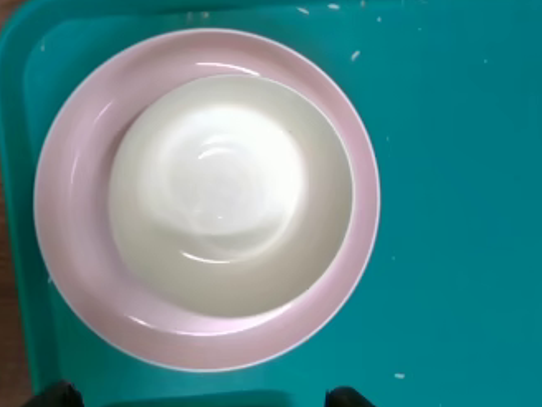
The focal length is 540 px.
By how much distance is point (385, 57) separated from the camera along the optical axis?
313 mm

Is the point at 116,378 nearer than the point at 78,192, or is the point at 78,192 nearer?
the point at 78,192

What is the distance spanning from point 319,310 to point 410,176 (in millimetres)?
95

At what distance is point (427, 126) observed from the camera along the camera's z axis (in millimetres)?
324

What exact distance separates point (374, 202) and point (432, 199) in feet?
0.152

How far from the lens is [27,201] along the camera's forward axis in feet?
0.928

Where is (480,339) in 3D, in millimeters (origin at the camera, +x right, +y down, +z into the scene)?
(129, 86, 351)

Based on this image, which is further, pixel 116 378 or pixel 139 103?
pixel 116 378

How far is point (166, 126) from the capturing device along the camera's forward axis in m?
0.287

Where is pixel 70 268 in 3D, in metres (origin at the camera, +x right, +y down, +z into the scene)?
(-0.110, 0.036, 0.282)

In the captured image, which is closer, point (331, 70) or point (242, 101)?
point (242, 101)

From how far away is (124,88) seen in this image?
276mm

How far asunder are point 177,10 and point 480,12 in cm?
17.0

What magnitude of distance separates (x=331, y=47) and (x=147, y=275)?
0.161 meters

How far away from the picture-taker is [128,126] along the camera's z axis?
0.283 m

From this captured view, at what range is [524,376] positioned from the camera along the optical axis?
1.184 ft

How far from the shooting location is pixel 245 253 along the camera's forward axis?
30.6 centimetres

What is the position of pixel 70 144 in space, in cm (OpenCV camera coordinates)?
(-10.6, -3.1, 27.3)

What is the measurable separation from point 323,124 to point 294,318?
0.368ft

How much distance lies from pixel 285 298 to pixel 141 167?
0.342 feet

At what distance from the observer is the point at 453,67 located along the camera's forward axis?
12.66 inches
